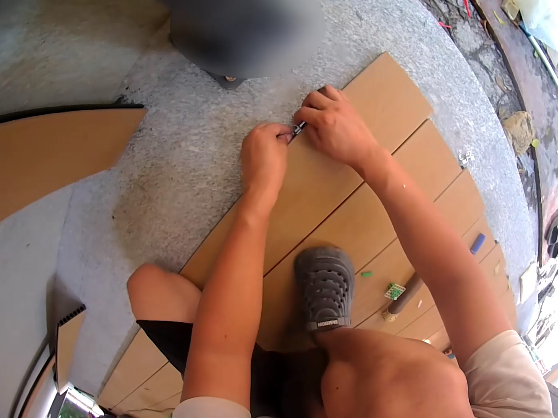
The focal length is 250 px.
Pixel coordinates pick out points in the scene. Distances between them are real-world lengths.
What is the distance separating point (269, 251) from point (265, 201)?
210 mm

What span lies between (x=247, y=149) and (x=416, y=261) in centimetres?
30.7

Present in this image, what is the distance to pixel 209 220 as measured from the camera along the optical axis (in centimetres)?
50.0

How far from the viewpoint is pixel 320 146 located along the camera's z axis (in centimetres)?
36.4

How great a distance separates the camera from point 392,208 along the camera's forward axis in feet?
1.096

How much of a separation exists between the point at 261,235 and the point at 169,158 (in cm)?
26.7

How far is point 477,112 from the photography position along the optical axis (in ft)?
1.267

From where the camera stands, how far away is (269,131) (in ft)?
1.174

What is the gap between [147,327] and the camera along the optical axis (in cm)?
42.0

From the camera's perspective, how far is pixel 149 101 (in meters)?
0.402

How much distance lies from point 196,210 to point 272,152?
23.5cm

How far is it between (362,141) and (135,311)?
0.548m

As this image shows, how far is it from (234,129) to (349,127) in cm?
20.6

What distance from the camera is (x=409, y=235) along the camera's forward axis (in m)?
0.323

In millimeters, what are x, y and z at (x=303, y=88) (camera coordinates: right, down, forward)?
(41, -215, 398)

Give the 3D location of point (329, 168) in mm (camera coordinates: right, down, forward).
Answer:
(89, -72, 425)

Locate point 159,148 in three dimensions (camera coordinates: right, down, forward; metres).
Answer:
(-0.240, -0.121, 0.439)

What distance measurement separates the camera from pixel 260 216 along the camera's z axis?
326 millimetres
